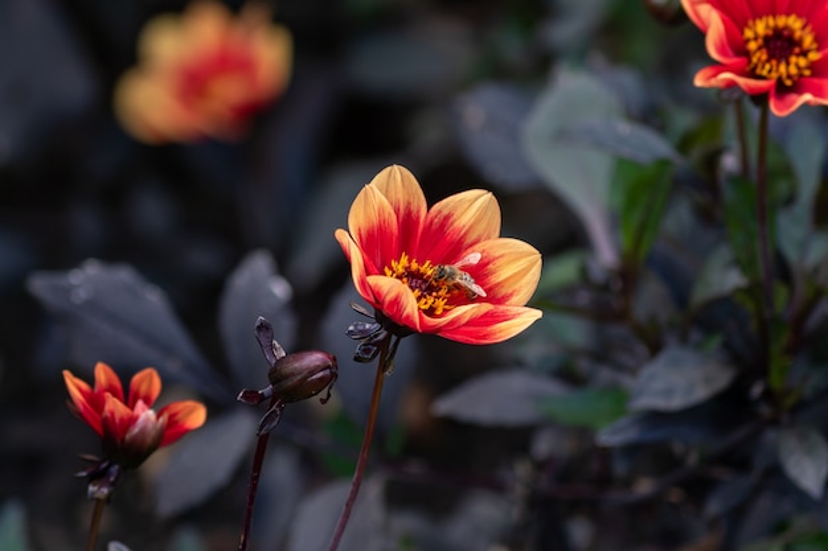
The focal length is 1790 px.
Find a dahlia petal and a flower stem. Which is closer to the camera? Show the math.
Dahlia petal: pixel (494, 325), depth ≈ 53.3 cm
Flower stem: pixel (765, 251), depth ≈ 62.5 cm
Depths: 53.3 < 62.5
Closer to the camera: dahlia petal
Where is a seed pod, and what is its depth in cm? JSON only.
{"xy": [303, 375], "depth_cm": 51.2}
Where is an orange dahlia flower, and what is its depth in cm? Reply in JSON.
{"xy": [439, 260], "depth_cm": 56.6}
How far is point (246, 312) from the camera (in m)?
0.707
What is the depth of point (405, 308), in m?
0.515
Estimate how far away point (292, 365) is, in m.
0.513
